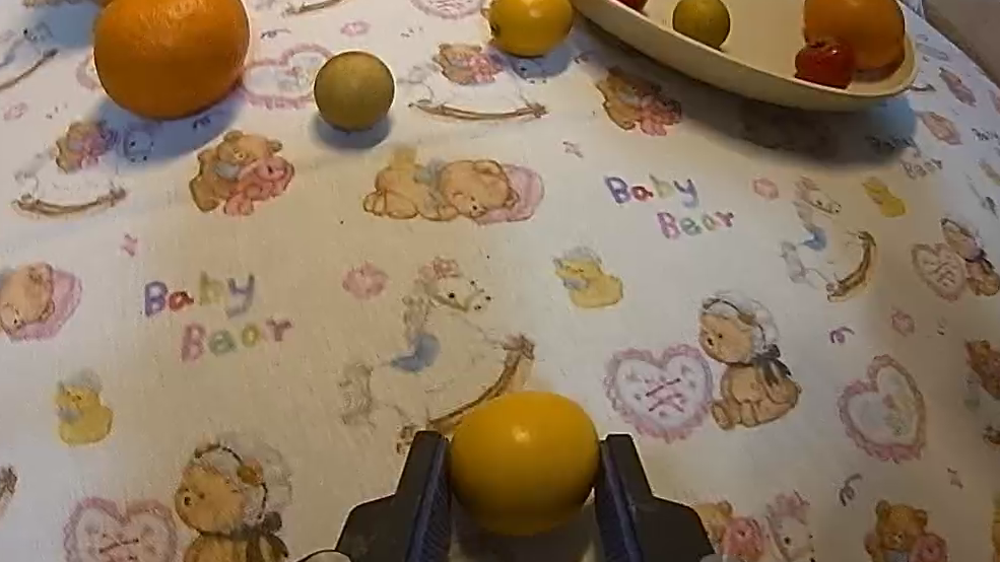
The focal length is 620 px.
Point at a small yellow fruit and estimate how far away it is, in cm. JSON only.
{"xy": [525, 463], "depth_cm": 10.6}
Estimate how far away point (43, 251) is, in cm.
13.8
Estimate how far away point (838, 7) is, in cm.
22.3
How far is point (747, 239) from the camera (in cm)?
18.1
